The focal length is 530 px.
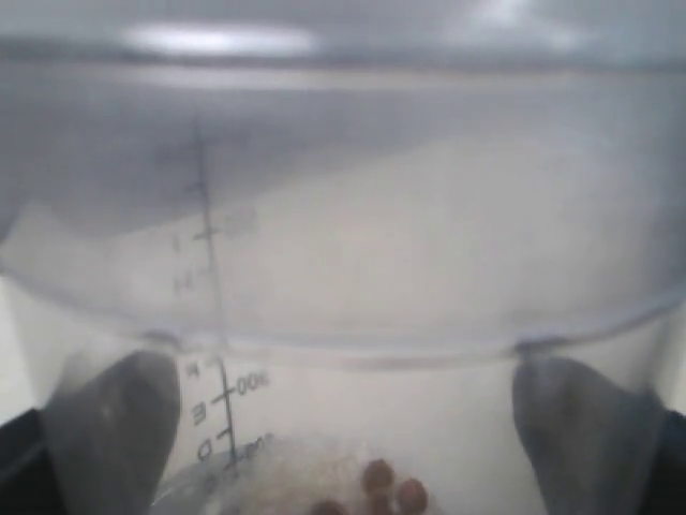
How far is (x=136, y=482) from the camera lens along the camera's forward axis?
0.099m

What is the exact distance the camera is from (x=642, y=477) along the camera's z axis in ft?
0.236

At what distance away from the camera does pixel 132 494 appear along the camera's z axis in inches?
3.86

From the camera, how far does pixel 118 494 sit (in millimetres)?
93

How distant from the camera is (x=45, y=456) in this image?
7.3cm

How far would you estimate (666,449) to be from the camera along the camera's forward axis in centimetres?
7.2

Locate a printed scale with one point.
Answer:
[215,323]
